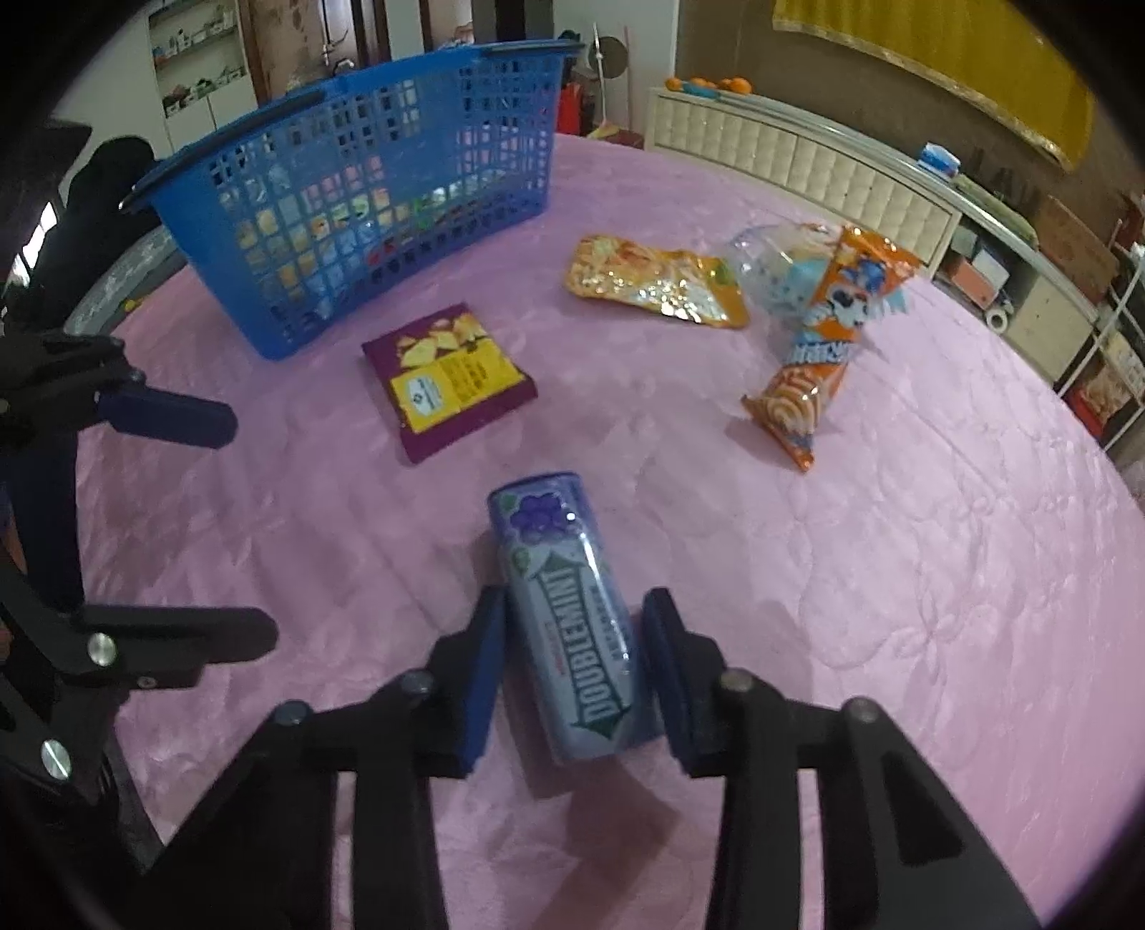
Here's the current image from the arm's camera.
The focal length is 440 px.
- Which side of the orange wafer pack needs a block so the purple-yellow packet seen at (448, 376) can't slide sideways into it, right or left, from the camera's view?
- Left.
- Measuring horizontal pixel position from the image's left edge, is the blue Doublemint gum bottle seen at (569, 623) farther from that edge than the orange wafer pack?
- No.
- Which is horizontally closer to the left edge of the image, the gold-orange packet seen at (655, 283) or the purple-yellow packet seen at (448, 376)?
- The purple-yellow packet.
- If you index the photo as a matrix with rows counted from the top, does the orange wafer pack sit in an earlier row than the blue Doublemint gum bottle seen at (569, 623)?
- Yes.
